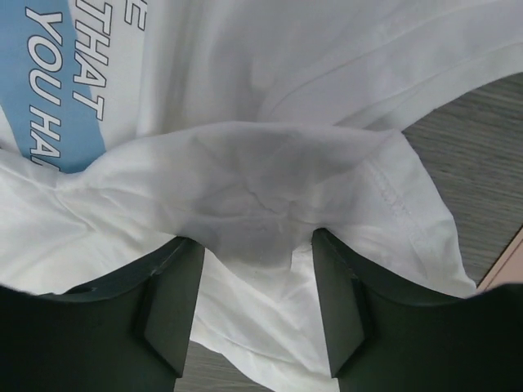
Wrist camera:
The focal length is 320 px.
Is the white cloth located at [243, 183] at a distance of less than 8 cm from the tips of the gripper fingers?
yes
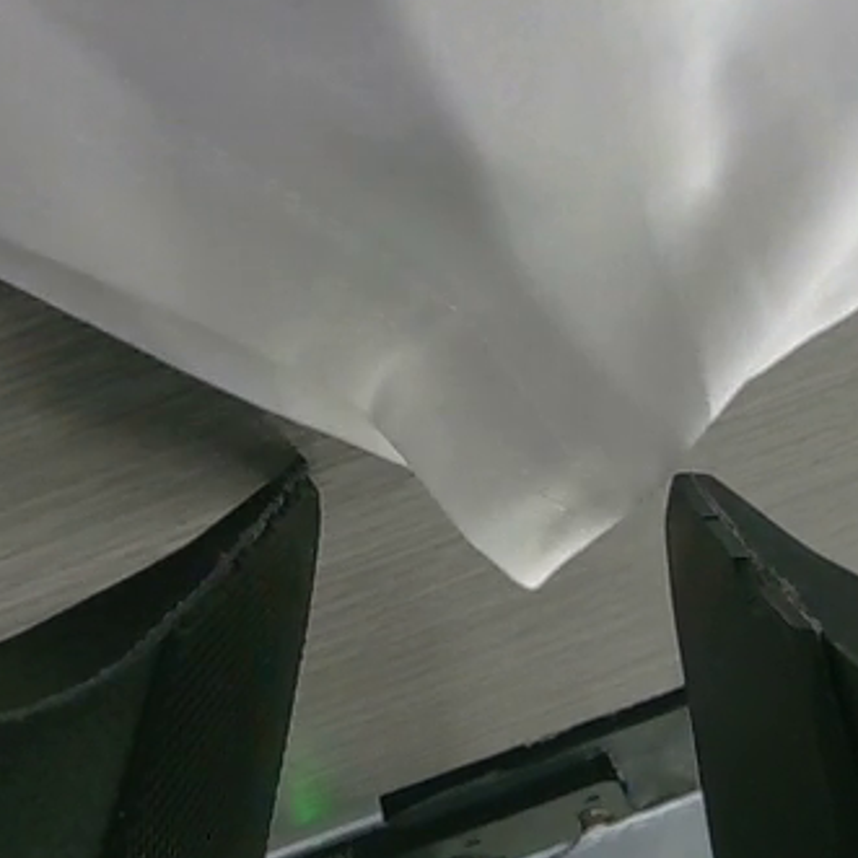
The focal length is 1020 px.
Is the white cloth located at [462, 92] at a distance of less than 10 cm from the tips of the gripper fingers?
yes
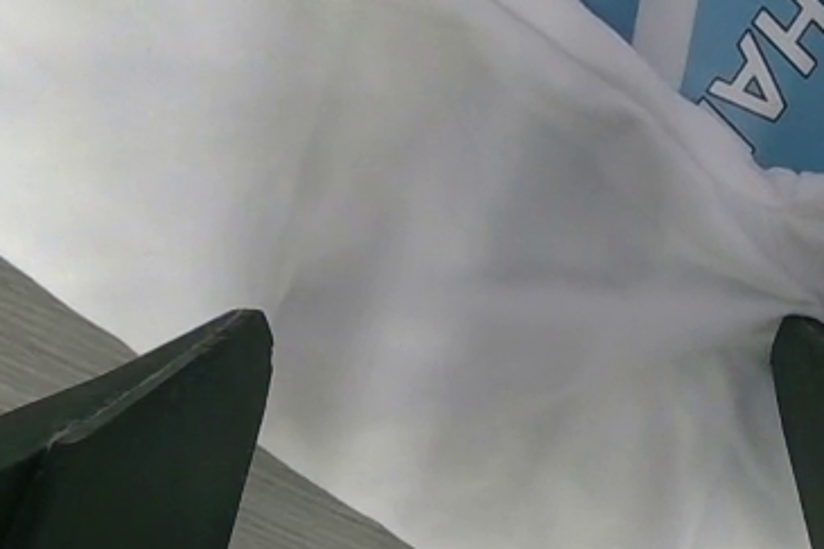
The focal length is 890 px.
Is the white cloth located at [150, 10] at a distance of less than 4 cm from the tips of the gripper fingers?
no
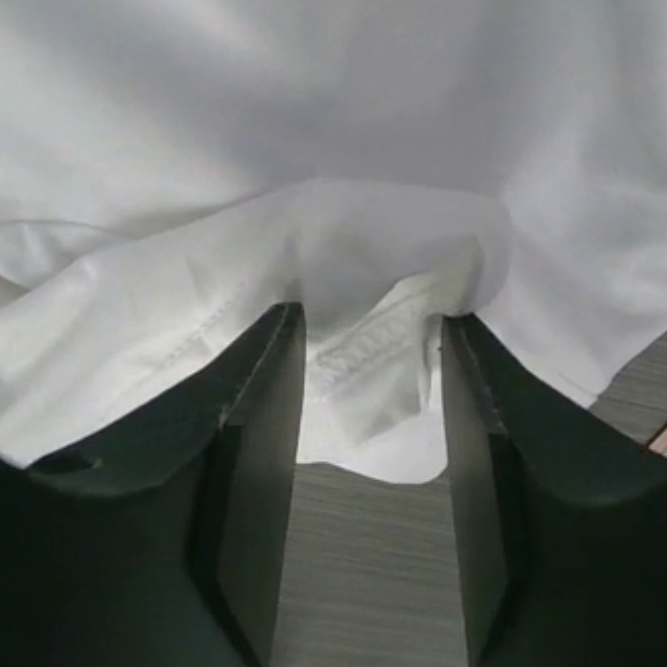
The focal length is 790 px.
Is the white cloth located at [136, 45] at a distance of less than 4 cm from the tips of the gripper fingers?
no
